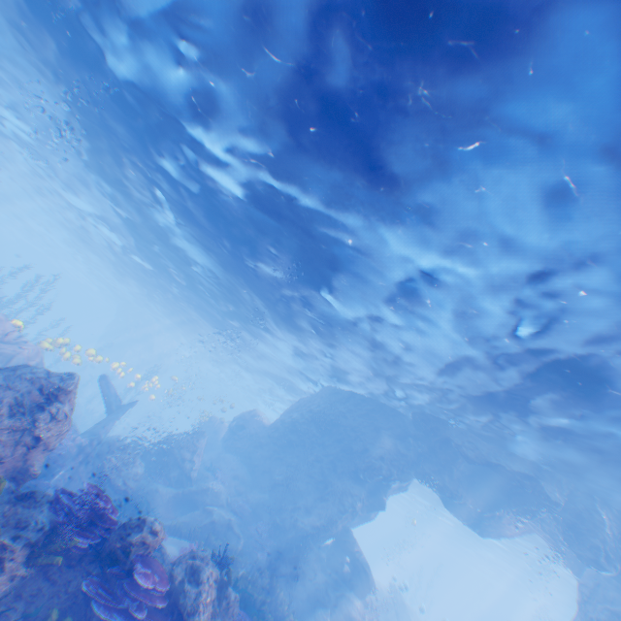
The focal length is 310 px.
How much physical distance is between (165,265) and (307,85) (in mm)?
20112

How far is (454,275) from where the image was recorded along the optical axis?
9148 mm

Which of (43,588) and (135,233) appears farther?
(135,233)

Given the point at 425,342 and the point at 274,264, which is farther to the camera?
the point at 274,264

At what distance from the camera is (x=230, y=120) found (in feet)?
30.8

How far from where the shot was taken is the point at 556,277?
7504 millimetres

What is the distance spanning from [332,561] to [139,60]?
80.3 ft

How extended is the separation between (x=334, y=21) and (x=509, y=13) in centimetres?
308

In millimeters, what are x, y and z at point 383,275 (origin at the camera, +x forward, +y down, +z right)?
(10875, -1240, 2566)

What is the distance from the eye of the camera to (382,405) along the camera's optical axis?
20.5 meters

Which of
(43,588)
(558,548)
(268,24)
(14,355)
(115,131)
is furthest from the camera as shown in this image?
(558,548)

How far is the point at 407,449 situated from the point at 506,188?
53.8 ft

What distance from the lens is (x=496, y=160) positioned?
632cm

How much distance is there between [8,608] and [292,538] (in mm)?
14938

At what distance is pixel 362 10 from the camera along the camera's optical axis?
566 centimetres

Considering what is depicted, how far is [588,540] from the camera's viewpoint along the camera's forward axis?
1370 cm

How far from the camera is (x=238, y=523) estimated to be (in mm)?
17688

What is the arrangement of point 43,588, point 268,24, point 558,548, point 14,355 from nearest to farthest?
point 43,588
point 268,24
point 14,355
point 558,548

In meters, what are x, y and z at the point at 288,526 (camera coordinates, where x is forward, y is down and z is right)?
(17.56, 12.21, -1.23)

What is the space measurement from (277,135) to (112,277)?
1609 inches

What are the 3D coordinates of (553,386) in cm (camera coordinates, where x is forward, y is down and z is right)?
(1045, 256, 818)

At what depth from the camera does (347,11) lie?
5793mm

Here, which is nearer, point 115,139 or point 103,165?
point 115,139
